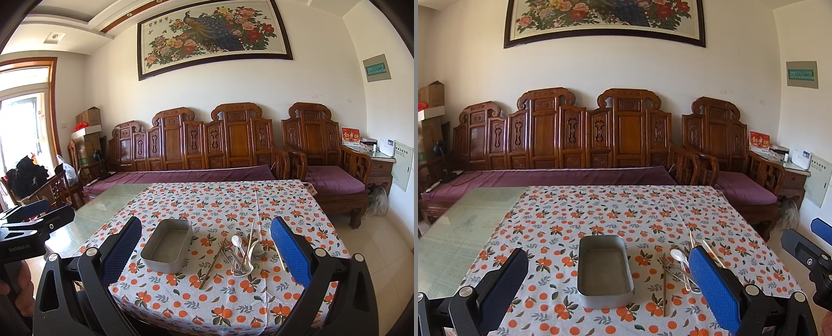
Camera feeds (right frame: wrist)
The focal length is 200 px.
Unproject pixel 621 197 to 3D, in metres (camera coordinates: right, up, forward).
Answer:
(-0.018, -0.130, 0.884)

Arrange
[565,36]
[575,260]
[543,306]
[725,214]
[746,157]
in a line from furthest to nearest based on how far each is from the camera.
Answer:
[746,157]
[565,36]
[725,214]
[575,260]
[543,306]

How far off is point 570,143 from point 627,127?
472 millimetres

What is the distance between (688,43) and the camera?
4.810ft

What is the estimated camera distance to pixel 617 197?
86.8 cm

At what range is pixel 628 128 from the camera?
1604mm

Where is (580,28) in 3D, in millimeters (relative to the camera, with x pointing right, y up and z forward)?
(-344, 1219, 1373)

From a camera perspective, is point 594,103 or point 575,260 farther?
point 594,103

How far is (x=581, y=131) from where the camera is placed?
157.7 centimetres

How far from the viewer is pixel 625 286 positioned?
0.42m

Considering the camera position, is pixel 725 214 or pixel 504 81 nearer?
pixel 725 214

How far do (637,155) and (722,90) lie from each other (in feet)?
3.42

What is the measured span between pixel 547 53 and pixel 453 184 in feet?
4.44

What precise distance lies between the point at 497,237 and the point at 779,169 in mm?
1794

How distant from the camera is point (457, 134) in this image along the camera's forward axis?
1459 mm

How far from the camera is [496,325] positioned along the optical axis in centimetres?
5.3

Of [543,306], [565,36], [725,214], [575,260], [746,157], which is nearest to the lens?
[543,306]

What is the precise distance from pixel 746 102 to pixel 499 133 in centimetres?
235.6

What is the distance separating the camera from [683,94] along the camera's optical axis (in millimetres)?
1627

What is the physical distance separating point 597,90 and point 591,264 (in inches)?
56.13

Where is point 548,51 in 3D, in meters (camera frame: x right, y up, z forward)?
(-0.623, 1.033, 1.427)

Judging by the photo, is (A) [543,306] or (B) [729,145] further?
(B) [729,145]

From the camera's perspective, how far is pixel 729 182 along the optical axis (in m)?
1.36
